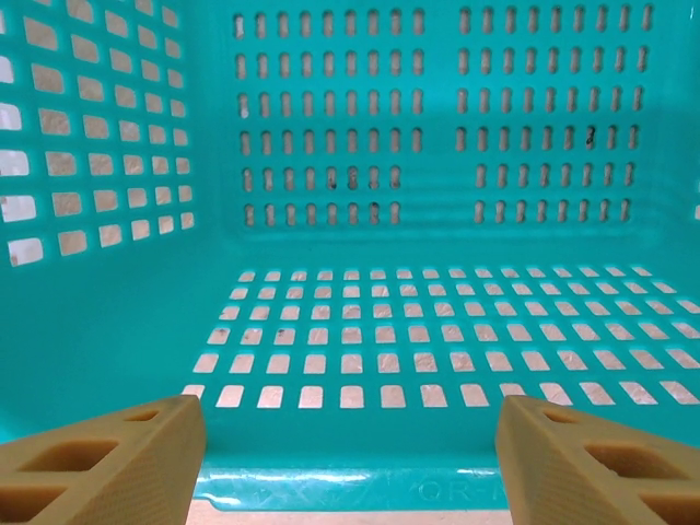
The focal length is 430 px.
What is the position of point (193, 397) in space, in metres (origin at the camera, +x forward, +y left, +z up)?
(0.090, 0.032, -0.029)

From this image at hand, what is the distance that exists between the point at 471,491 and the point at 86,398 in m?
0.098

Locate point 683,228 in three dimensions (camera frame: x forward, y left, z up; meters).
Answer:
(0.175, -0.137, 0.013)

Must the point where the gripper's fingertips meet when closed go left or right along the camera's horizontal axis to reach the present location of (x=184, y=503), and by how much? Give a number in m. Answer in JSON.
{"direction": "left", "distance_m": 0.034}

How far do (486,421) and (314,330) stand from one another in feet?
0.198

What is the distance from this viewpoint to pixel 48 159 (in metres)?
0.111

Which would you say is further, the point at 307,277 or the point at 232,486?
the point at 307,277

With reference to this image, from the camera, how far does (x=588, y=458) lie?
66mm

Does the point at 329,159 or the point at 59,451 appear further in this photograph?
the point at 329,159

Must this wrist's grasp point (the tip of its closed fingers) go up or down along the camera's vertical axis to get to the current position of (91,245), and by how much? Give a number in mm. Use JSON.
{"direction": "up", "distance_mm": 38}

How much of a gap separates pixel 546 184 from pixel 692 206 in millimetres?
56

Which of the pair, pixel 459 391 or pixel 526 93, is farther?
pixel 526 93

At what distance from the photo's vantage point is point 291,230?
0.189m

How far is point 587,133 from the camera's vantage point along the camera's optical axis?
17.7 cm

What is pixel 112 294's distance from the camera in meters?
0.130

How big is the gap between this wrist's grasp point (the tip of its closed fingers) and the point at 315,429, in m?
0.020

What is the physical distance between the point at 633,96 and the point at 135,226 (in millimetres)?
197

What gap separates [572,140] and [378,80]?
0.277 ft

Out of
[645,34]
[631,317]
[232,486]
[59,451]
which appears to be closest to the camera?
[59,451]

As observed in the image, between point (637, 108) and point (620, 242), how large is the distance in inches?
2.18

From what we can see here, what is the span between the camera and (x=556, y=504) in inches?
2.74

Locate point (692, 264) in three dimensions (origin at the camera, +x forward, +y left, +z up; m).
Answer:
(0.170, -0.137, -0.002)

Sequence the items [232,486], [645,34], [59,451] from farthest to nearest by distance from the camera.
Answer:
[645,34]
[232,486]
[59,451]

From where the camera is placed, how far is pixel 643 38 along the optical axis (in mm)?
170

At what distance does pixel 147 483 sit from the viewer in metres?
0.071

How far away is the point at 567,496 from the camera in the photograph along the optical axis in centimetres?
6.7

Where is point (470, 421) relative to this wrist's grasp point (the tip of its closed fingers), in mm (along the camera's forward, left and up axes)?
(16, -31, -8)
